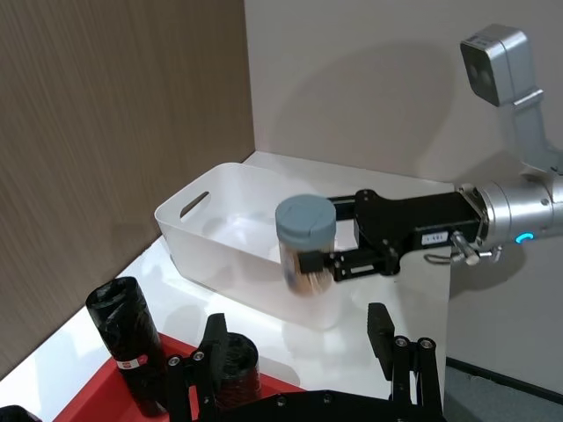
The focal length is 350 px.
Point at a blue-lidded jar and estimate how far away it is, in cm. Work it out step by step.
Pixel: (305, 217)
Edge pixels: (280, 245), (333, 245)
Apparent span = 333 - 280 = 53 px
True span ≈ 4.3 cm
Depth = focal length · true span / apparent span = 350 · 4.3 / 53 = 28.4 cm
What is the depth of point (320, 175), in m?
0.819
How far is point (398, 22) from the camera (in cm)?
64.3
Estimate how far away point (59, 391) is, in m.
0.409
